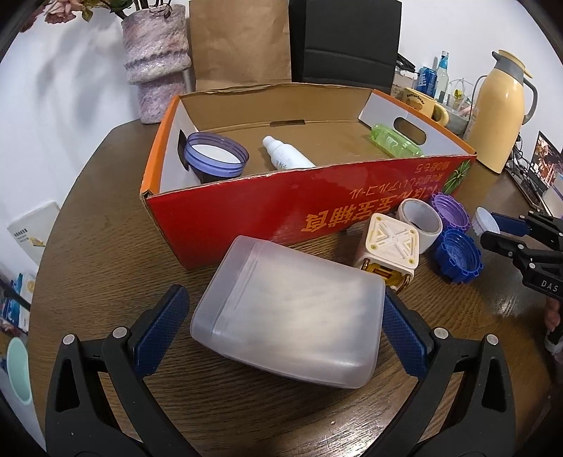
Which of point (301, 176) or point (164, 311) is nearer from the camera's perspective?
point (164, 311)

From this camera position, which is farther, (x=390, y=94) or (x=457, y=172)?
(x=390, y=94)

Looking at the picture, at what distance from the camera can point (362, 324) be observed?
85mm

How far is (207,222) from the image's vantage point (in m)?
0.111

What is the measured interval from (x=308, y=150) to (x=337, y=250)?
15.2 centimetres

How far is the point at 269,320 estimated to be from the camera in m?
0.086

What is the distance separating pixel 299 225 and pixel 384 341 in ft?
0.313

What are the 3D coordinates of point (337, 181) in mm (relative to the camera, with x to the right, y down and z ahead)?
(33, -24, 120)

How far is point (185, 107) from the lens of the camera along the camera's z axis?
0.243 m

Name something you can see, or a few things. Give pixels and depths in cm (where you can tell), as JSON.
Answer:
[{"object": "red cardboard box", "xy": [267, 218], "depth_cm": 12.5}, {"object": "white bottle", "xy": [287, 155], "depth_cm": 19.7}, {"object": "yellow thermos", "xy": [500, 109]}, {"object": "vase", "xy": [157, 60], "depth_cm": 24.2}, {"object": "green bottle", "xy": [396, 141], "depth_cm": 24.9}, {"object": "purple-rimmed jar", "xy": [216, 158]}]

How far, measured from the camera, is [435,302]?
126 millimetres

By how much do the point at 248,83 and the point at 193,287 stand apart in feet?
1.331

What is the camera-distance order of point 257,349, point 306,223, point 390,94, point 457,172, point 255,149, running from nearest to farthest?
point 257,349 < point 306,223 < point 457,172 < point 255,149 < point 390,94

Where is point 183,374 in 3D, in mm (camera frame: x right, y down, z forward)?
(-56, 88, 93)

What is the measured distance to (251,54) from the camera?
1.091 feet

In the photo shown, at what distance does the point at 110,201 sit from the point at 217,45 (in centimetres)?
35.3

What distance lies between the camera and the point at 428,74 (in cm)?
47.0

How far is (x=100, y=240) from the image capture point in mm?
153
